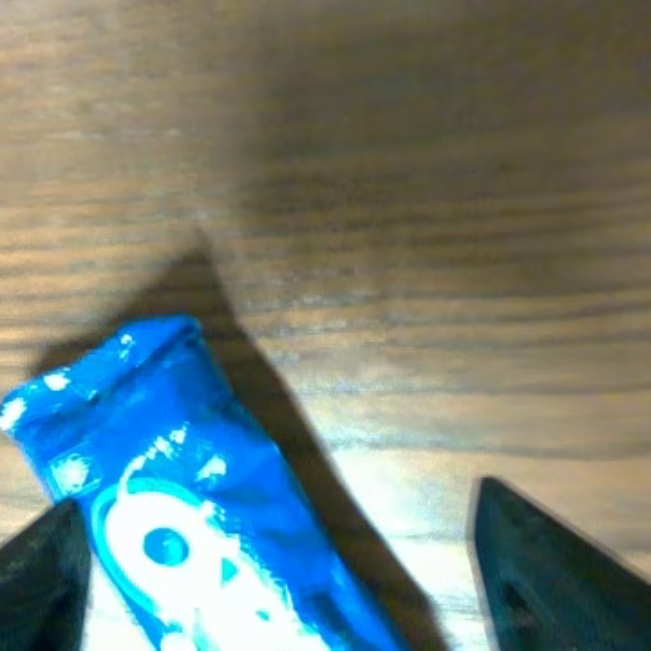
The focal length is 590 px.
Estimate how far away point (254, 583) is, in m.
0.13
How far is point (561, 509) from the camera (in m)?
0.15
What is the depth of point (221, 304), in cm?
15.4
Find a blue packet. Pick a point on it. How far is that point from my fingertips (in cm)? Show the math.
Where the fingertips would meet: at (263, 538), depth: about 9.5 cm
Blue packet: at (134, 431), depth: about 13.1 cm
Forward = object depth - fingertip depth = 13.1 - 9.5 = 3.6 cm
Right of the fingertips: about -2.9 cm
Down from the fingertips: about -1.1 cm
Total distance = sqrt(forward^2 + right^2 + down^2) = sqrt(3.6^2 + (-2.9)^2 + (-1.1)^2) = 4.8 cm
